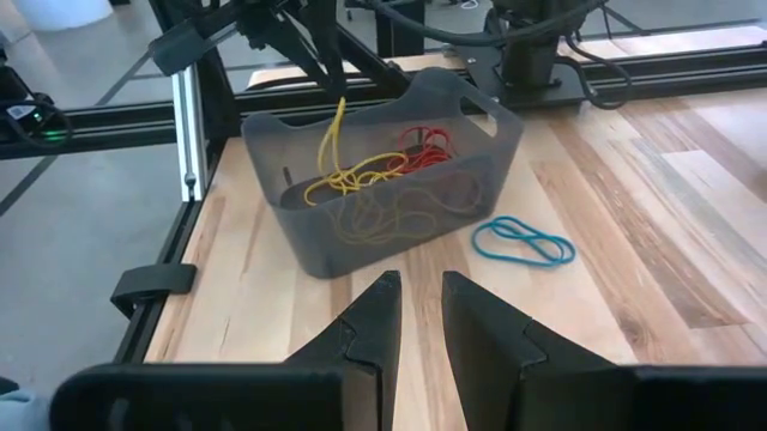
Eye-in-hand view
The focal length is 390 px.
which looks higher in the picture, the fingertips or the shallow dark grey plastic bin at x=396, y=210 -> the shallow dark grey plastic bin at x=396, y=210
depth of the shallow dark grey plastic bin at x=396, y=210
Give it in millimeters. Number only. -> 284
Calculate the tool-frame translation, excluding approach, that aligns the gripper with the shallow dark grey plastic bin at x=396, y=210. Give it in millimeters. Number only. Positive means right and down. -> (-3, 39)
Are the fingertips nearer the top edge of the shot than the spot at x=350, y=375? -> yes
